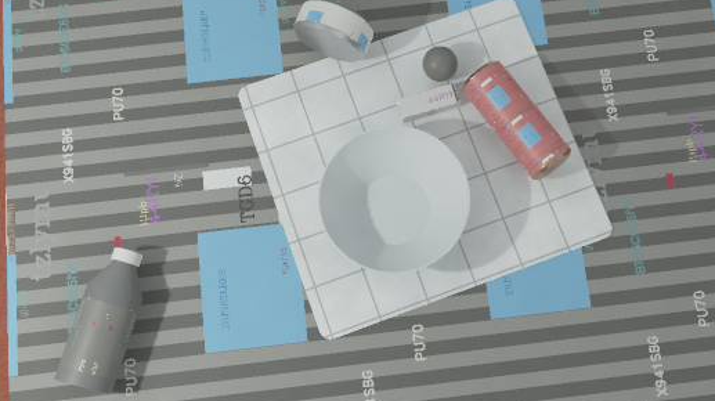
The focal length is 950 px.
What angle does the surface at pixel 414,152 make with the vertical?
~38°.
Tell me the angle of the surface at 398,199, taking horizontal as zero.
~0°.
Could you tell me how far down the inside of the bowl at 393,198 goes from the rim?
~0.05 m.
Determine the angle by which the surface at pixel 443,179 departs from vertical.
~39°.
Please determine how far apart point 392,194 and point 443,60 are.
~0.16 m.
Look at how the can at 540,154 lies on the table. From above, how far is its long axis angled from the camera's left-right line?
~54°.
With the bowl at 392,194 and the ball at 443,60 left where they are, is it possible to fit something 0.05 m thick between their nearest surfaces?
Yes.
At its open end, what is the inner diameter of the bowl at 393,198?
~0.16 m.
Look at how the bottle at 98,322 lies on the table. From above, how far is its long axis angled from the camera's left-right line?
~74°.
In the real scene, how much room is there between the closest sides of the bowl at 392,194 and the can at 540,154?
~0.06 m.
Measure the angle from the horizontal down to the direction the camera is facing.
~76°.
